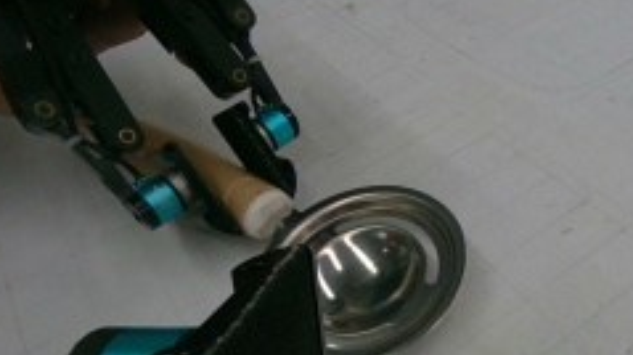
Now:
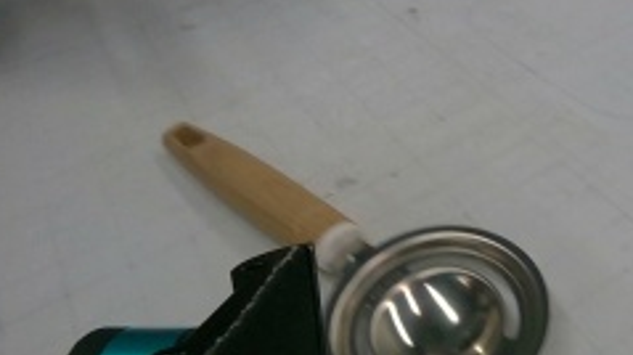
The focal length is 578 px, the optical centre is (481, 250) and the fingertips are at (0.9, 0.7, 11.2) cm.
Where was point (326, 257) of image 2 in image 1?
[255, 224]
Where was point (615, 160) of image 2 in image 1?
[541, 127]
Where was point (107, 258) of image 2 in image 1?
[48, 249]
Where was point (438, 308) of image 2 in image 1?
[359, 263]
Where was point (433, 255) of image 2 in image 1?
[357, 215]
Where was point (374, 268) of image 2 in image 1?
[301, 232]
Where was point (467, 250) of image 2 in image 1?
[390, 207]
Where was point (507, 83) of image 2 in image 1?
[439, 65]
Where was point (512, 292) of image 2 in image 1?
[432, 242]
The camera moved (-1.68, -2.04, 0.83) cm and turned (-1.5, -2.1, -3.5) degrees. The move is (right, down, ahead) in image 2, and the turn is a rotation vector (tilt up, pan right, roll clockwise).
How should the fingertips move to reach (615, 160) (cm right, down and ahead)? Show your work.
Same point in image 1: (541, 127)
Lens distortion: small
With the camera's turn undone = (541, 127) rotated by (1.5, 2.1, 3.5) degrees = (571, 115)
Shift in y = 115 - 160 = -45 px
Pixels from centre = 115 - 250 = -135 px
Depth = (focal length * move down - pixels from centre * move ahead) / shift = (578 * (-2.04) - (-135) * 0.83) / (-45) = (-1179.12 - (-112.05)) / (-45) = -1067.07 / (-45) = 23.7 cm
Right of the camera = (x - centre x) * depth / focal length = (615 - 481) * 23.7 / 578 = 5.5 cm
Down from the camera = (y - centre y) * depth / focal length = (160 - 250) * 23.7 / 578 = -3.7 cm
From the fingertips = (right, down, depth) - fingertips = (5.5, -3.7, 23.7) - (0.9, 0.7, 11.2) = (4.6, -4.4, 12.5) cm
Between the fingers? no
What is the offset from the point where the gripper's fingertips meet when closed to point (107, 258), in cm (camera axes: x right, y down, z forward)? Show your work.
Same point in image 1: (48, 249)
Lens distortion: small
With the camera's turn undone = (48, 249) rotated by (1.5, 2.1, 3.5) degrees = (81, 209)
Shift in y = 209 - 258 = -49 px
Pixels from centre = 209 - 250 = -41 px
Depth = (focal length * move down - pixels from centre * move ahead) / shift = (578 * (-2.04) - (-41) * 0.83) / (-49) = (-1179.12 - (-34.03)) / (-49) = -1145.09 / (-49) = 23.4 cm
Right of the camera ~ -15.3 cm
Down from the camera ~ 0.3 cm
From the fingertips = (right, down, depth) - fingertips = (-15.3, 0.3, 23.4) - (0.9, 0.7, 11.2) = (-16.2, -0.4, 12.2) cm
Between the fingers? no
